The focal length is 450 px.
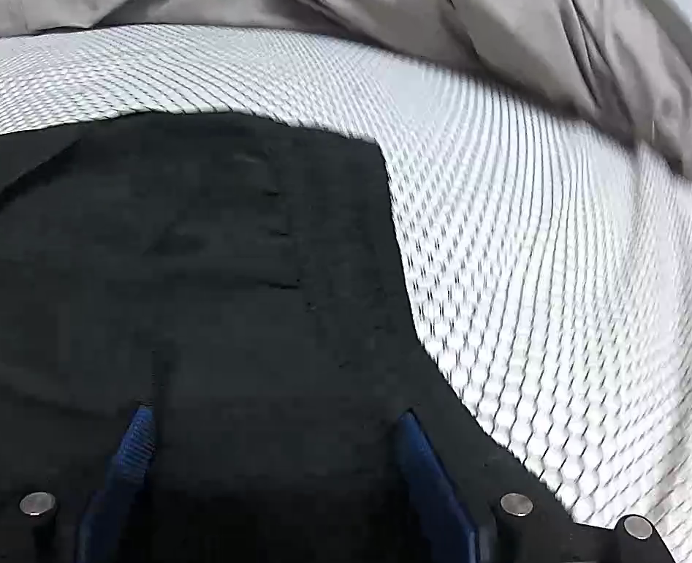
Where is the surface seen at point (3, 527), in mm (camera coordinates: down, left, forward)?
(42, 56, 51)

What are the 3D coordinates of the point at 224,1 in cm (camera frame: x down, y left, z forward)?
(-31.8, 12.4, 42.8)

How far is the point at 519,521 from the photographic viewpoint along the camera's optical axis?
0.068 m

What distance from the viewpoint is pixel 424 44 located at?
1.318 feet

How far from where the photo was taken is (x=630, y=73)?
0.365 metres

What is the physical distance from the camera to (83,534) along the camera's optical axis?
5.6 centimetres

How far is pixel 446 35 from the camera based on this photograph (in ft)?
1.294

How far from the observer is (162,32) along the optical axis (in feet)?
1.334

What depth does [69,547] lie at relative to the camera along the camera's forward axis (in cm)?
5.3

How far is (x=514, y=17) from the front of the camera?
1.180 ft

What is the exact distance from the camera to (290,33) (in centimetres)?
43.8
